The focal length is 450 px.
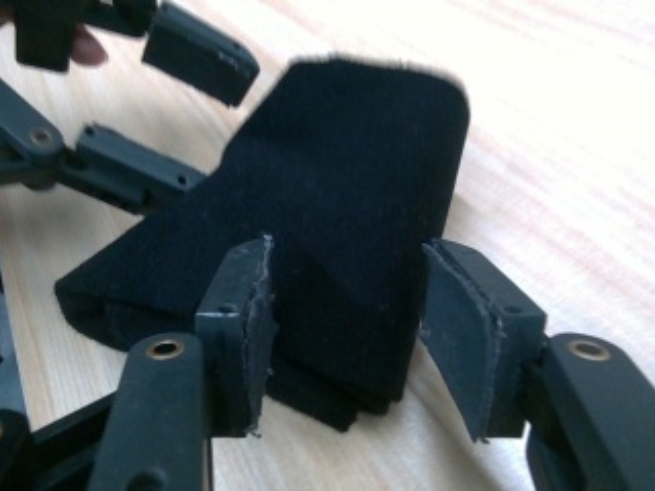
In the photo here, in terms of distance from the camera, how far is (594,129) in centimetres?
15.8

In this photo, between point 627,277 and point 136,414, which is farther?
point 627,277

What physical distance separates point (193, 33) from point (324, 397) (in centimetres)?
12.8

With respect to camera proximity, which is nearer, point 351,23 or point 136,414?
point 136,414

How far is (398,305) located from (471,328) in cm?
2.2

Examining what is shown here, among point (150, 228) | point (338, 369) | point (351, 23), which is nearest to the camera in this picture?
point (338, 369)

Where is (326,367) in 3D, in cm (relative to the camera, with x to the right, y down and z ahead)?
(0.0, 2.6, 9.4)

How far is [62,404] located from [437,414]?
123 millimetres

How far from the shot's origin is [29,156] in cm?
10.7

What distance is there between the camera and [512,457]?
112 millimetres

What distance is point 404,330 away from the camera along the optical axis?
9.5 centimetres

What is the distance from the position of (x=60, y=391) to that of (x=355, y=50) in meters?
0.191

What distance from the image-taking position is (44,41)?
0.501 ft

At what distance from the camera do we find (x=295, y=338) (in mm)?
95

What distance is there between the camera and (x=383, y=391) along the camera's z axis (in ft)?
0.308

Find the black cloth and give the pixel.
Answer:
(330,195)

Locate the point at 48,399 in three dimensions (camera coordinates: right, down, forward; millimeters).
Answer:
(-96, 53, 149)

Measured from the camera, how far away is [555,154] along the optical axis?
156mm
